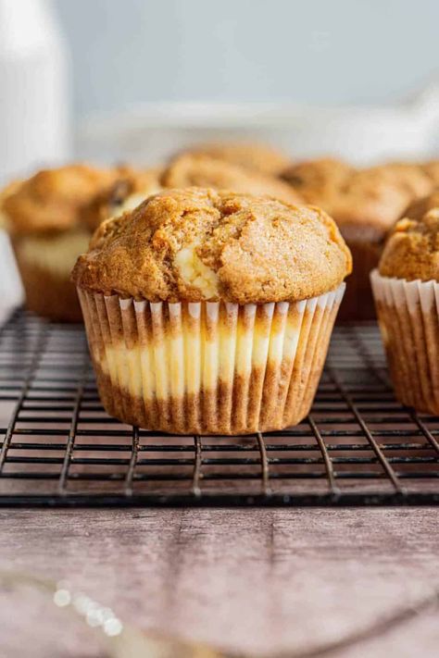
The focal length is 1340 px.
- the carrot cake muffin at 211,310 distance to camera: 34.3 centimeters
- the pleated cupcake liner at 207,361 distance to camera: 35.2 centimeters
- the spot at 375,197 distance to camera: 46.7 centimeters
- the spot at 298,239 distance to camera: 34.6 centimeters
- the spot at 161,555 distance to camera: 30.4 centimeters
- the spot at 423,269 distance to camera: 36.6 centimeters
